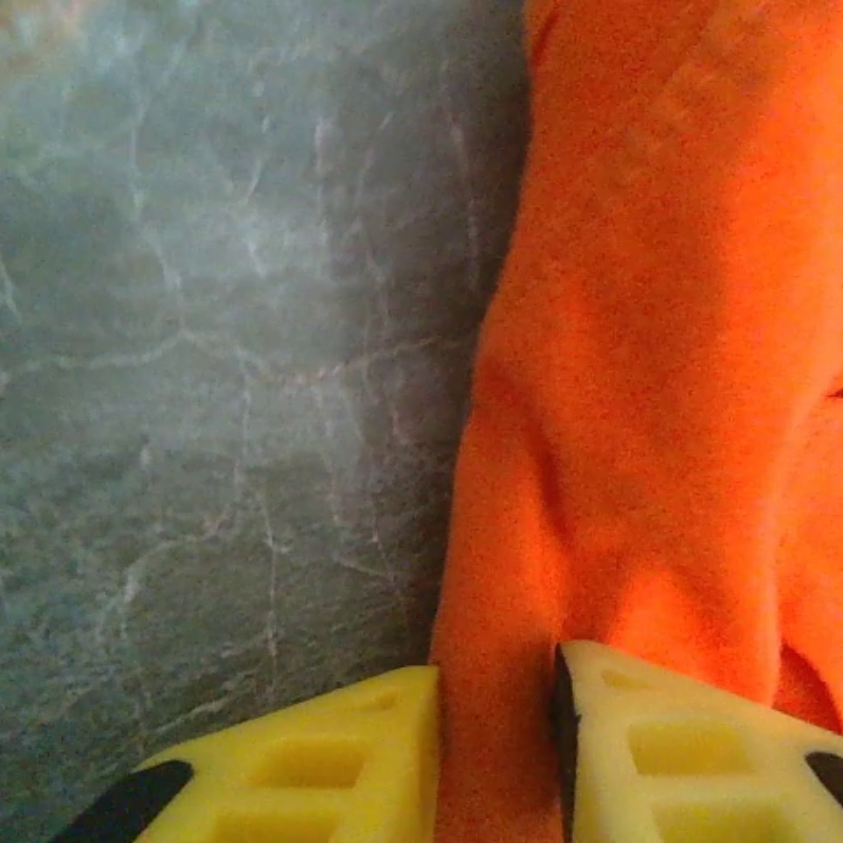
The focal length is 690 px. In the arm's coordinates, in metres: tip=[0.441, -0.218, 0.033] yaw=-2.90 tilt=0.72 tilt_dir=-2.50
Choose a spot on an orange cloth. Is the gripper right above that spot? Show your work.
Orange cloth: pixel (780, 262)
Going straight down, the gripper lands at: (497, 678)
Gap right in the picture ~ 0.038 m
Gap up in the picture ~ 0.054 m
Picture right, in the arm's axes = (cos(yaw), sin(yaw)) = (cos(-2.90), sin(-2.90)) = (-0.971, -0.239)
Picture up, in the arm's axes = (-sin(yaw), cos(yaw)) = (0.239, -0.971)
Move = gap right * picture right + gap up * picture up = 0.038 * (-0.971, -0.239) + 0.054 * (0.239, -0.971) = (-0.024, -0.062) m
Goal = tip + move = (0.441, -0.218) + (-0.024, -0.062) = (0.417, -0.280) m
Length of the move = sqrt((-0.024)**2 + (-0.062)**2) = 0.066 m
Lined up (within 0.02 m)? 0.066 >= 0.02, so no
